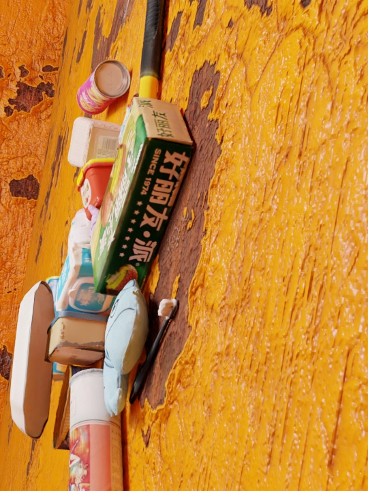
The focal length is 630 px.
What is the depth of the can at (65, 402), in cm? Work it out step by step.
Endpoints: (78, 366), (55, 448)
True size ≈ 14.1 cm
Apparent size = sqrt((78 - 55)^2 + (448 - 366)^2) = 85 px
Distance = focal length * true size / apparent size = 630 * 14.1 / 85 = 104.5 cm
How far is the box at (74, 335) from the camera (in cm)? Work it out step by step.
Endpoints: (48, 338), (104, 338)
True size ≈ 9.1 cm
Apparent size = 104 - 48 = 56 px
Distance = focal length * true size / apparent size = 630 * 9.1 / 56 = 102.4 cm
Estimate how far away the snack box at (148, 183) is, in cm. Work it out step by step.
Endpoints: (166, 102), (115, 295)
True size ≈ 25.5 cm
Apparent size = sqrt((166 - 115)^2 + (295 - 102)^2) = 200 px
Distance = focal length * true size / apparent size = 630 * 25.5 / 200 = 80.3 cm
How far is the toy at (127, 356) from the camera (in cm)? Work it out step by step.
Endpoints: (137, 283), (106, 409)
True size ≈ 15.9 cm
Apparent size = sqrt((137 - 106)^2 + (409 - 283)^2) = 130 px
Distance = focal length * true size / apparent size = 630 * 15.9 / 130 = 77.1 cm
